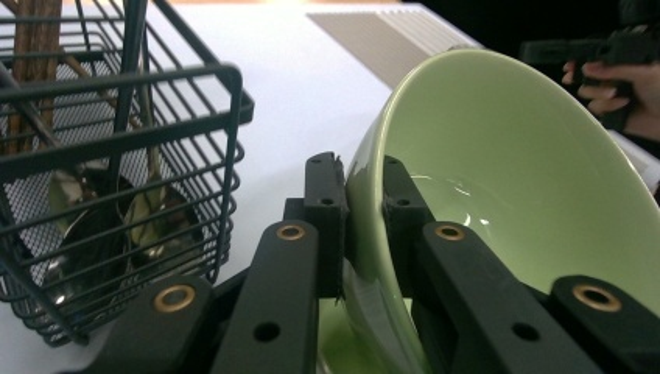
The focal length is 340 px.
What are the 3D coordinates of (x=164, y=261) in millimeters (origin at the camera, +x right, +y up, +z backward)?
(-74, -33, -151)

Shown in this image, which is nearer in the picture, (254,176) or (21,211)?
(21,211)

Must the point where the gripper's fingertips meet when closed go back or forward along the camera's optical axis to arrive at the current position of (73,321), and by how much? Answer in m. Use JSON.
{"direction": "forward", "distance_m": 0.031}

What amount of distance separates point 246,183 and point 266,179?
16mm

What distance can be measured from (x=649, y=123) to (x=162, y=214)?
0.512m

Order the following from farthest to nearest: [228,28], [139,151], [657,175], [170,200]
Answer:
[657,175] → [228,28] → [139,151] → [170,200]

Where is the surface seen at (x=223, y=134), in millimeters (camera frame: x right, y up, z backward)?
(-89, 43, -282)

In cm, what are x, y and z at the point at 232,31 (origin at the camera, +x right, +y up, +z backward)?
(-11.6, 18.5, -40.2)

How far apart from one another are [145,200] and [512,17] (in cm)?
146.1

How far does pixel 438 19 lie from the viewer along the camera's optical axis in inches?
25.85

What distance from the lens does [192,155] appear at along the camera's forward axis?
0.844 feet

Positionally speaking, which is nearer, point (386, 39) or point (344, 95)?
point (344, 95)

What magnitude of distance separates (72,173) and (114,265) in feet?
0.147

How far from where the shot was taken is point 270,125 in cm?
30.6

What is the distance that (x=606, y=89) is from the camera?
0.392 metres

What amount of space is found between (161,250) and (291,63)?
0.285 m

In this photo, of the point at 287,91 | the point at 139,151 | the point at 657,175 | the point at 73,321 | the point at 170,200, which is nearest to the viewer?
the point at 73,321

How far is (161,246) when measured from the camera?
0.169 metres

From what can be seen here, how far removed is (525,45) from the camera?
1.361 ft

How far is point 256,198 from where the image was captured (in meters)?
0.248

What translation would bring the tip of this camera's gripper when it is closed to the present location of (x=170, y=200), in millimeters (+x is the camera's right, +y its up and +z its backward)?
(-84, -11, -59)

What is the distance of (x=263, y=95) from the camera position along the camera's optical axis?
1.094ft

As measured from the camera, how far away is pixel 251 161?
0.271 metres

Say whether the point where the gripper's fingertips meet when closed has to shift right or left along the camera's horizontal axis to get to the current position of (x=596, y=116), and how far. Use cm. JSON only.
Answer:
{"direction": "right", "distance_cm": 33.5}

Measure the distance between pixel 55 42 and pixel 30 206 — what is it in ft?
0.297

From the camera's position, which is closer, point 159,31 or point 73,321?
point 73,321

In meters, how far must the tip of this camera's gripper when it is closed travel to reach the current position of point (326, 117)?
0.240
